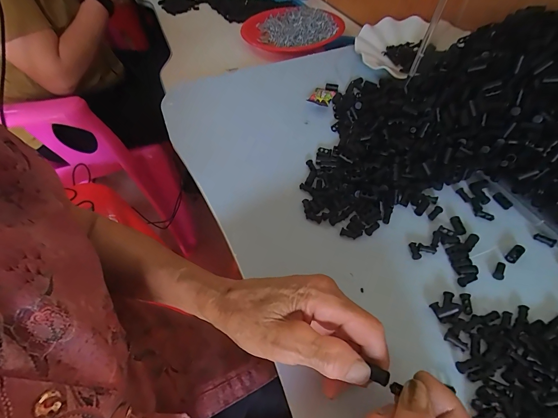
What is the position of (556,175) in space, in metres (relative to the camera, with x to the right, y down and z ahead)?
(0.267, -0.033, 0.297)

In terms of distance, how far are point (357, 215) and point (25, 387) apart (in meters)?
0.27

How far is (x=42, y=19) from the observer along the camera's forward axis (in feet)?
2.18

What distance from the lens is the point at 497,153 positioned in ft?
1.05

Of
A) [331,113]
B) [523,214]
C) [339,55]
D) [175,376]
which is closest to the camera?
[523,214]

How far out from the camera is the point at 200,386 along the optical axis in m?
0.37

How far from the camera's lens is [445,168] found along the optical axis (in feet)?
1.09

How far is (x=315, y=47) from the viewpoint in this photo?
0.63 meters

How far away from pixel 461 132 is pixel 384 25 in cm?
32.5

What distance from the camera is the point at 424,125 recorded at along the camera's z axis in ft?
1.13

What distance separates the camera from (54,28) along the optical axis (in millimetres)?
701

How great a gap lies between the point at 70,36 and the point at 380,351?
2.925ft

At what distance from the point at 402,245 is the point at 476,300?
0.239ft

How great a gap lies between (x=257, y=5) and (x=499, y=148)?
80.7cm

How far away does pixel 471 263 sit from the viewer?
0.899 ft

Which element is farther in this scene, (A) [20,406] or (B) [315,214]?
(B) [315,214]

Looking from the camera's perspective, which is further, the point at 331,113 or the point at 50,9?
the point at 50,9

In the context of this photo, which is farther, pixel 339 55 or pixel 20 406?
pixel 339 55

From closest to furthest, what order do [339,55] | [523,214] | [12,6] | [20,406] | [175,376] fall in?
[20,406]
[523,214]
[175,376]
[339,55]
[12,6]

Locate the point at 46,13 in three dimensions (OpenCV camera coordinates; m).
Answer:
(-0.519, -0.436, 0.687)

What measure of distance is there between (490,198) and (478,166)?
0.04 metres

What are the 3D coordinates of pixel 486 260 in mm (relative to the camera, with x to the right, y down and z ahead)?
(187, 47, 278)

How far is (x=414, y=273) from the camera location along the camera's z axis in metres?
0.28
